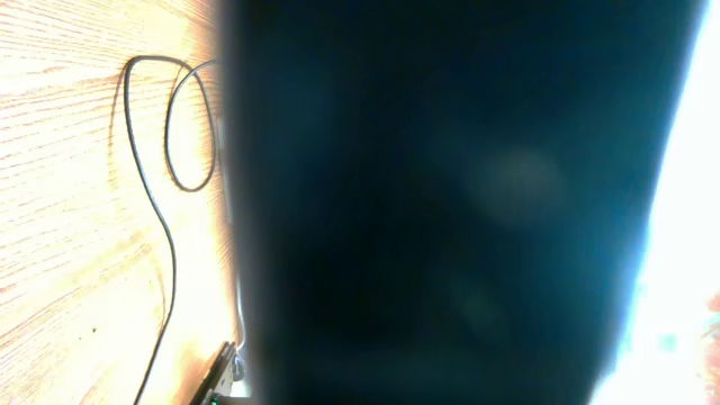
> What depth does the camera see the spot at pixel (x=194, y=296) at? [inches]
22.1 inches.
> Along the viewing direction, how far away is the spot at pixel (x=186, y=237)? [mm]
529 millimeters.
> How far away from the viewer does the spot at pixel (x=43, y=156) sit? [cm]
29.1 centimeters.
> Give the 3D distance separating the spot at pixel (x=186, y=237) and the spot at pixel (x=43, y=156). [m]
0.253 meters.
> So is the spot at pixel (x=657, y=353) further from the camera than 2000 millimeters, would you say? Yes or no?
No.
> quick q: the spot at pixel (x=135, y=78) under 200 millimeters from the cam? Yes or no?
No.
